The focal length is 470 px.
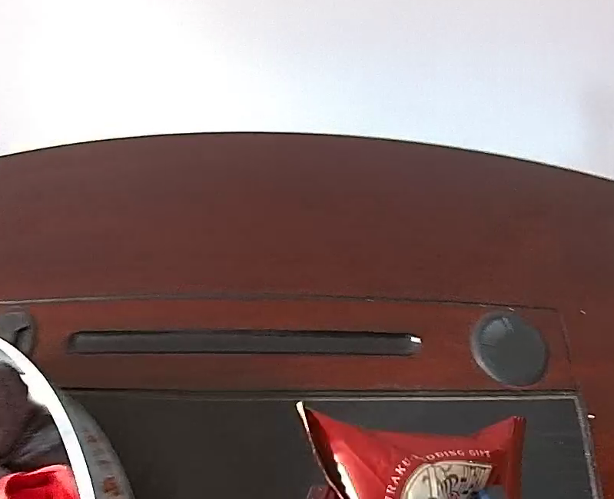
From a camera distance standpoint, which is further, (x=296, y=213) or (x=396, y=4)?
(x=296, y=213)

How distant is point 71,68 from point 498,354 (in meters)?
0.458

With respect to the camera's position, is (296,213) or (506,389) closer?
(506,389)

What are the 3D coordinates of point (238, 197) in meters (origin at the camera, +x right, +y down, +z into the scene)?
(-0.065, -0.051, 0.444)

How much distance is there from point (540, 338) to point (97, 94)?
1.513 ft

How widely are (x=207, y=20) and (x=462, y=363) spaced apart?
1.144 feet

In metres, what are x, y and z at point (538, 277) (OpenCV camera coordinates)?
(0.214, 0.019, 0.405)

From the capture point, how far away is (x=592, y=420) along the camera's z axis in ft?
1.015

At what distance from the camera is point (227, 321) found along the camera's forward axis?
36.3 centimetres

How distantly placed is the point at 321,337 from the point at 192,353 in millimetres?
100

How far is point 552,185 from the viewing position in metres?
0.482

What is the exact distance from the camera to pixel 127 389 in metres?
0.325

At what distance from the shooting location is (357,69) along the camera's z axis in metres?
0.396

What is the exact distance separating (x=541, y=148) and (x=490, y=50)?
0.465 feet

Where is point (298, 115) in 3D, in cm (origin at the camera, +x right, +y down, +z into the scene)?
(-1.2, -12.9, 44.4)

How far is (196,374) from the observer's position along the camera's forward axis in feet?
1.102

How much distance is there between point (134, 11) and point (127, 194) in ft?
0.582

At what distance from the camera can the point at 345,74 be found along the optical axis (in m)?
0.400

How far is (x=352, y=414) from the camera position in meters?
0.311

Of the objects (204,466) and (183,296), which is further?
(183,296)

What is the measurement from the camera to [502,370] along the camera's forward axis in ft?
1.111
